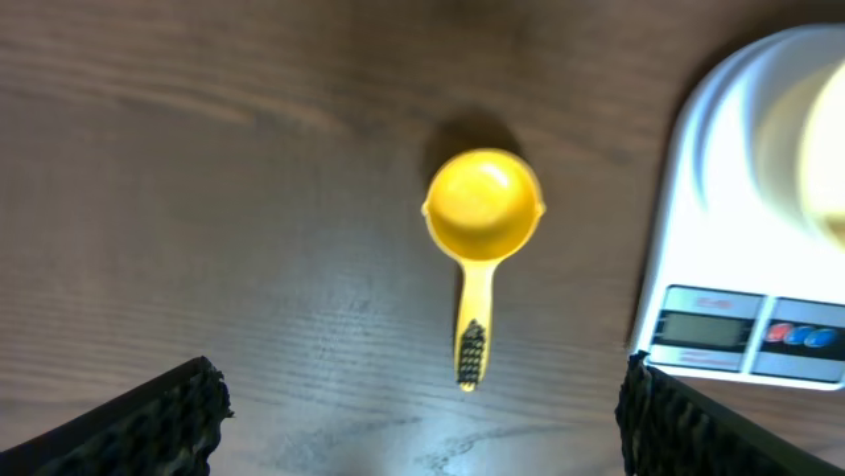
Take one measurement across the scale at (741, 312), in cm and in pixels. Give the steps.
Real size ≈ 20.7 cm
Edge pixels: (738, 52), (738, 381)
Size in the image = 381 - 52 = 329 px
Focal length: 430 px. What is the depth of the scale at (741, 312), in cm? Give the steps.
Distance = focal length × real size / size in the image = 430 × 20.7 / 329 = 27.1 cm
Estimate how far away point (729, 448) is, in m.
0.067
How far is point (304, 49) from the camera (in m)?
0.257
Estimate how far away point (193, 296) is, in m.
0.271
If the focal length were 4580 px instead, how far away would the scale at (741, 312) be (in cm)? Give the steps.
Distance = focal length × real size / size in the image = 4580 × 20.7 / 329 = 288.2 cm
